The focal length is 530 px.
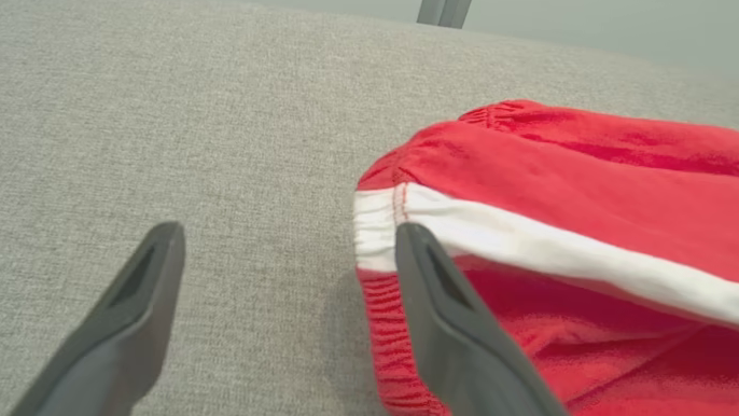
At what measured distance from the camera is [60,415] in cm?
6.0

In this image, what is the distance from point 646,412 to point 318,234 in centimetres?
12.2

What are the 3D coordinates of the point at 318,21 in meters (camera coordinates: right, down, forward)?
(-0.037, -0.141, 0.391)

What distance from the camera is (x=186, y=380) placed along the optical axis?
6.15 inches

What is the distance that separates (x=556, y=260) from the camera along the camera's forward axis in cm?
14.2

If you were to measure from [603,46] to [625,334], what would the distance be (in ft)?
2.507

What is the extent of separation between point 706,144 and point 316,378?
0.667 feet

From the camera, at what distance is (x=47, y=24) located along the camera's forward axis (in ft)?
1.000

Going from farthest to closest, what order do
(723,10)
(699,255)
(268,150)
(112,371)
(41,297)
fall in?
(723,10) > (268,150) > (699,255) > (41,297) > (112,371)

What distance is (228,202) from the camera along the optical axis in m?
0.214

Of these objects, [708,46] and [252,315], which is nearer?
[252,315]

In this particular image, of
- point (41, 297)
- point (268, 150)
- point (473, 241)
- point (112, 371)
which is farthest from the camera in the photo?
point (268, 150)

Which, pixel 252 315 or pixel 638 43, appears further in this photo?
pixel 638 43

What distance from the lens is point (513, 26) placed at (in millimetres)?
790

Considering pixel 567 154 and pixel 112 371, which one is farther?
pixel 567 154

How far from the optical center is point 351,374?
0.565 ft

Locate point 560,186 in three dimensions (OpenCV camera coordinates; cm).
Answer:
(5.5, -0.7, 16.6)

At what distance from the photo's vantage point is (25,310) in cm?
15.8

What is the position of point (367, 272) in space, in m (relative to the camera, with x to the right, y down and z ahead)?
(0.000, 0.017, 0.144)

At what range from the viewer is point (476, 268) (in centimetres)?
14.6

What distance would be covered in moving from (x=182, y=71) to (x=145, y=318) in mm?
240

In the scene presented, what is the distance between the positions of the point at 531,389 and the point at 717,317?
0.375 feet

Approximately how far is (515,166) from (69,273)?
0.494 ft
